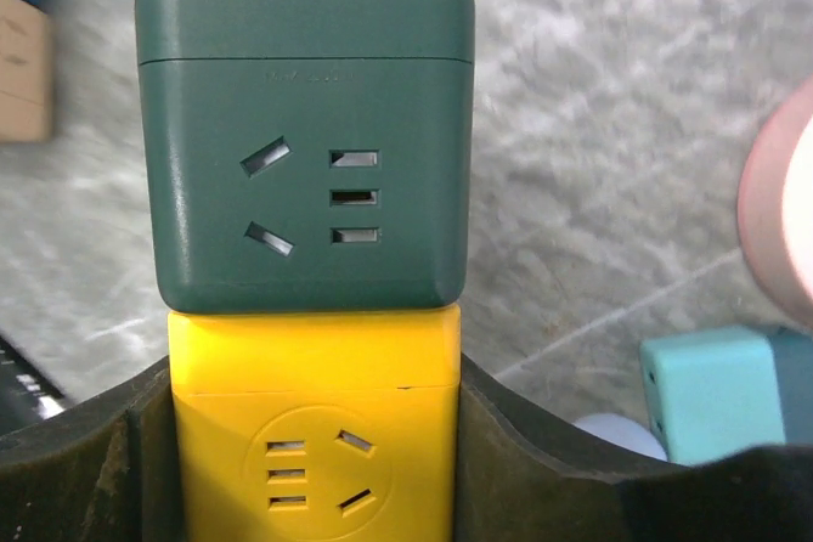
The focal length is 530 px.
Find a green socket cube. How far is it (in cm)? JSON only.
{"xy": [308, 86], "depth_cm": 8.6}
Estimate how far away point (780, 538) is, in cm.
3.4
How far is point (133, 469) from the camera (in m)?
0.086
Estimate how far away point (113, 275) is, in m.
0.248
